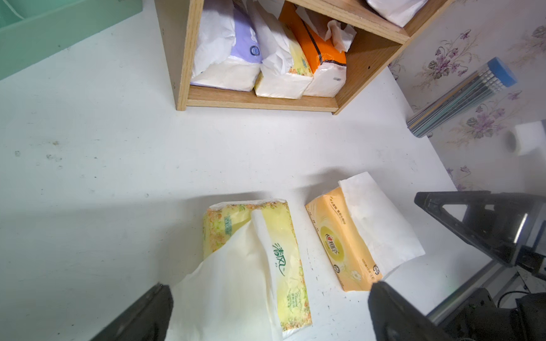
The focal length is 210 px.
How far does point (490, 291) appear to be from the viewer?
45.3cm

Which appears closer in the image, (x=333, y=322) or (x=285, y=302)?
(x=285, y=302)

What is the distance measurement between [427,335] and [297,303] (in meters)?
0.163

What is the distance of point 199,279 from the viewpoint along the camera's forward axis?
6.89 inches

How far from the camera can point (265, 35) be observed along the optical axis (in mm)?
294

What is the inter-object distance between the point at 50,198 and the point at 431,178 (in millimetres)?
714

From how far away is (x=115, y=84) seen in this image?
0.268 metres

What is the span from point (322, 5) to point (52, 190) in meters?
0.318

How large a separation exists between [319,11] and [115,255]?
12.25 inches

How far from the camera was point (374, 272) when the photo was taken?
25.0 centimetres

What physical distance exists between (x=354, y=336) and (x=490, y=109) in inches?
27.00

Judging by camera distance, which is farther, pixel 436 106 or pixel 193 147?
pixel 436 106

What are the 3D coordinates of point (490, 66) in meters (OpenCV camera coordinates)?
(0.469, -0.210, 0.459)

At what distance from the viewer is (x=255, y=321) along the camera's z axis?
7.07 inches

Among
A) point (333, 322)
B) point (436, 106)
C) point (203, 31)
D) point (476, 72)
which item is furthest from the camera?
point (436, 106)

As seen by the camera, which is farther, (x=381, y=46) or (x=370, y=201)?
(x=381, y=46)

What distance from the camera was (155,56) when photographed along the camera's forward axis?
0.312 metres

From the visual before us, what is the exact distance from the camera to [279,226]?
8.87 inches

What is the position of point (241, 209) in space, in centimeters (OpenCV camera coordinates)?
(-3.4, 3.9, 21.9)

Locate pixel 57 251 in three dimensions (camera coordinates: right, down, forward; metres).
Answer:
(-0.190, 0.067, 0.182)

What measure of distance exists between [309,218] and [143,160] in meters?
0.232

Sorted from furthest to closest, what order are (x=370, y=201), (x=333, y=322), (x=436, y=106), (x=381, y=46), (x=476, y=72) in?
(x=436, y=106)
(x=476, y=72)
(x=381, y=46)
(x=370, y=201)
(x=333, y=322)

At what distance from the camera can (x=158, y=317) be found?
8.3 centimetres
